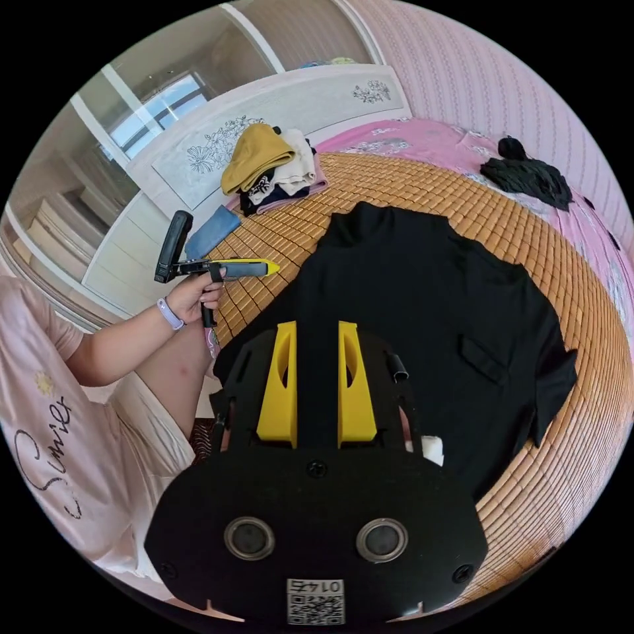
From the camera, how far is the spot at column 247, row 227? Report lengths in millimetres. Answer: 571 millimetres.
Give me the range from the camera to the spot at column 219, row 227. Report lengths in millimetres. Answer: 617 millimetres.
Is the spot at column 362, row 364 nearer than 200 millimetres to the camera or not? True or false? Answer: True.
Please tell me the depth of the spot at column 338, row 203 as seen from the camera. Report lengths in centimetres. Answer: 45.1 centimetres.
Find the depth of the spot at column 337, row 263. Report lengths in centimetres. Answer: 33.6 centimetres.
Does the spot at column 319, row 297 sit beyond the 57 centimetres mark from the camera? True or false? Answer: False.
